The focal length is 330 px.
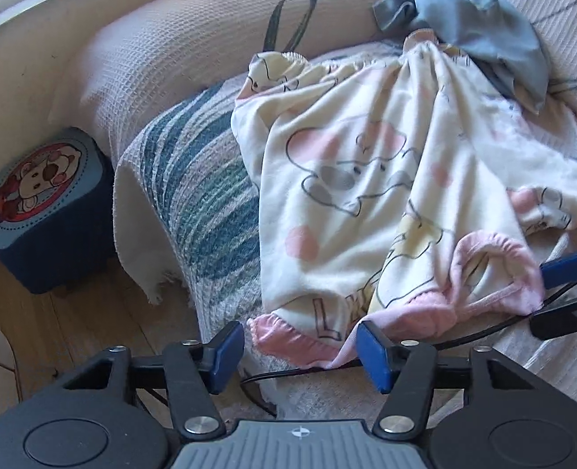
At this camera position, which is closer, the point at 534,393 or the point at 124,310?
the point at 534,393

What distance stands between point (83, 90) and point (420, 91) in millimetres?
494

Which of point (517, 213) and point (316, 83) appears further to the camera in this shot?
point (316, 83)

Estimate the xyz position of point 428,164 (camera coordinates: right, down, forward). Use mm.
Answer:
(100, -51, 221)

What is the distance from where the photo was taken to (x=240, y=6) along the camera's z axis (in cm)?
37.5

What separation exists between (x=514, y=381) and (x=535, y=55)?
20.42 inches

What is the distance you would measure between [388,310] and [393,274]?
2.3cm

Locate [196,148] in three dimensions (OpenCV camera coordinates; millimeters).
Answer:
(-77, -72, 266)

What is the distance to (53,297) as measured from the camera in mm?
598

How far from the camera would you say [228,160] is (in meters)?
0.251

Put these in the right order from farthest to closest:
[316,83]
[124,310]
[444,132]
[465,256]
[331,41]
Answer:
[124,310] → [331,41] → [316,83] → [444,132] → [465,256]

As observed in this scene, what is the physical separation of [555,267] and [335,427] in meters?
0.189

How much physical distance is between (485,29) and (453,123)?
267mm

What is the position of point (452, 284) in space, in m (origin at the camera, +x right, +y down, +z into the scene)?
(0.092, 0.027, 0.170)

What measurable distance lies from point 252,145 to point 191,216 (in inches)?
2.83

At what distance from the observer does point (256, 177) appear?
0.224 metres

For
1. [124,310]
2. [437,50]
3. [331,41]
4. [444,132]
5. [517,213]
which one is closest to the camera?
[517,213]

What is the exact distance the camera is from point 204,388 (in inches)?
2.90

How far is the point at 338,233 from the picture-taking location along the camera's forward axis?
0.628 feet

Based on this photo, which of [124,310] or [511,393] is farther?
[124,310]

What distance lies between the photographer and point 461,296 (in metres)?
0.168

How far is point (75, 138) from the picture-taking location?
1.815 feet

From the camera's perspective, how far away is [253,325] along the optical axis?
18.0cm
